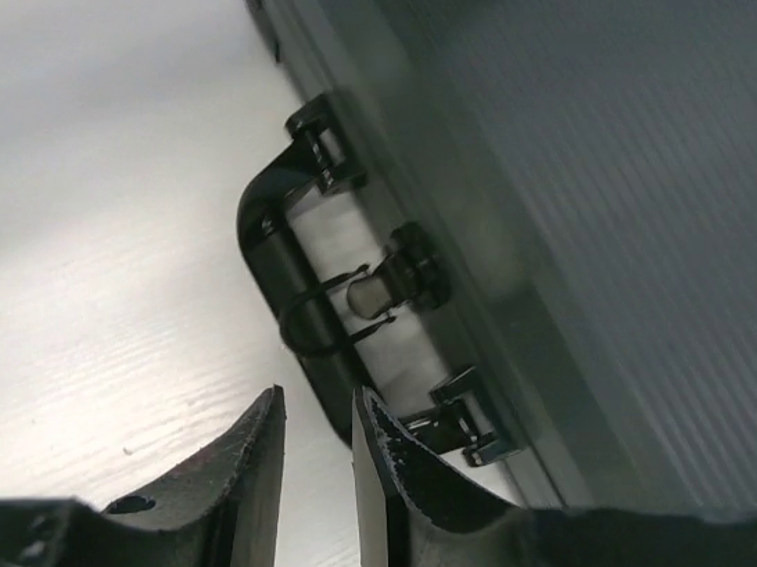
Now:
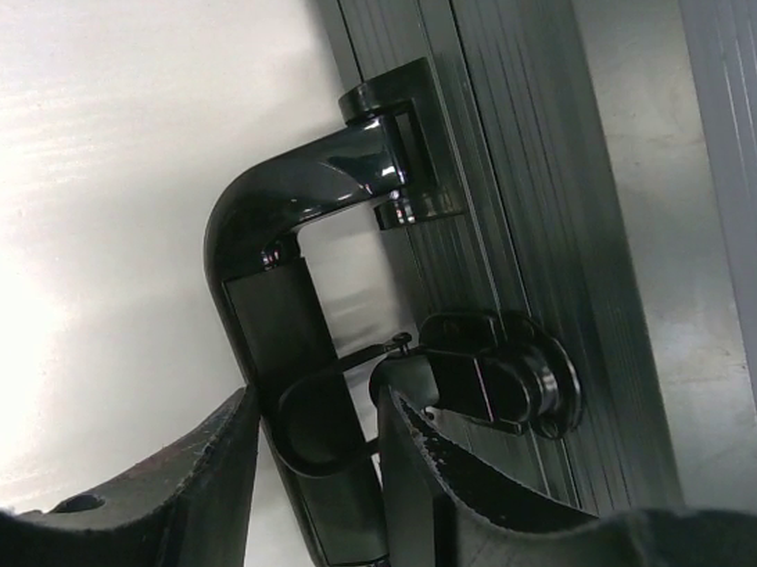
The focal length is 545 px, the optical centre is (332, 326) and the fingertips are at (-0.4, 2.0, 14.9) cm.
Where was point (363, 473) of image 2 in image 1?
[349, 355]
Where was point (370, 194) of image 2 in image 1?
[313, 176]
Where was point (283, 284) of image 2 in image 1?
[279, 245]
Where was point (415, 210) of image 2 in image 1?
[335, 178]
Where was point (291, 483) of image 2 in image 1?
[299, 361]
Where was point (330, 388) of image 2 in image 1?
[316, 303]
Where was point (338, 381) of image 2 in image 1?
[323, 297]
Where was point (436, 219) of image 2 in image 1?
[351, 181]
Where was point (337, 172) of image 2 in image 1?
[292, 168]
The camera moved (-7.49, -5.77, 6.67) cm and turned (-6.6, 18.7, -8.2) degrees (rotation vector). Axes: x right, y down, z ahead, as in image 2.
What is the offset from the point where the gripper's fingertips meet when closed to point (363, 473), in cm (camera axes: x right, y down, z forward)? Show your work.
In image 1: (349, 355)
Lens distortion: small
With the camera's turn undone = (349, 355) rotated by (6.6, -18.7, 8.2) degrees = (167, 281)
Disparity in x = 167 - 363 = -196 px
Pixels from centre = 167 - 332 = -165 px
Depth = (focal length * move right - pixels from centre * move ahead) / disparity = (545 * (-7.49) - (-165) * 6.67) / (-196) = (-4082.05 - (-1100.55)) / (-196) = -2981.5 / (-196) = 15.2 cm
Right of the camera = (x - centre x) * depth / focal length = (363 - 332) * 15.2 / 545 = 0.9 cm
Down from the camera = (y - centre y) * depth / focal length = (473 - 326) * 15.2 / 545 = 4.1 cm
Offset = (right, down, depth) - fingertips = (0.9, 4.1, 15.2) - (-0.4, 2.0, 14.9) = (1.3, 2.1, 0.3) cm
Between the fingers? maybe
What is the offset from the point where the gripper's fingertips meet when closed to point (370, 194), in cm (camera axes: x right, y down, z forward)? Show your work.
In image 1: (313, 176)
Lens distortion: small
With the camera's turn undone = (313, 176) rotated by (6.6, -18.7, 8.2) degrees = (151, 79)
Disparity in x = 151 - 370 = -219 px
Pixels from centre = 151 - 332 = -181 px
Depth = (focal length * move right - pixels from centre * move ahead) / disparity = (545 * (-7.49) - (-181) * 6.67) / (-219) = (-4082.05 - (-1207.27)) / (-219) = -2874.78 / (-219) = 13.1 cm
Right of the camera = (x - centre x) * depth / focal length = (370 - 332) * 13.1 / 545 = 0.9 cm
Down from the camera = (y - centre y) * depth / focal length = (194 - 326) * 13.1 / 545 = -3.2 cm
Offset = (right, down, depth) - fingertips = (0.9, -3.2, 13.1) - (-0.4, 2.0, 14.9) = (1.3, -5.2, -1.8) cm
Between the fingers? no
